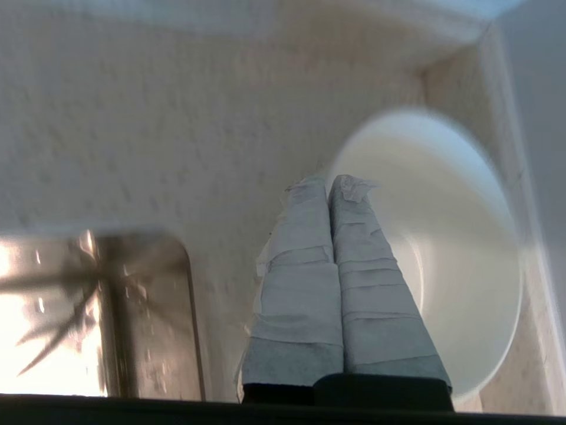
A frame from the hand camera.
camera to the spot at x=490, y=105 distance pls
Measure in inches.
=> Around 9.1 inches.
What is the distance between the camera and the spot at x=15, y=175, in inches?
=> Around 5.7 inches.
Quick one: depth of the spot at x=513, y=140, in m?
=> Around 0.224 metres.
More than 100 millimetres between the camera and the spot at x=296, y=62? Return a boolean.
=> True
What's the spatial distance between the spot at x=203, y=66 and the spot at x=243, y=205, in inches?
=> Around 2.8 inches.
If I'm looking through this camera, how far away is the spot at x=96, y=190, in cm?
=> Around 15.9 centimetres.
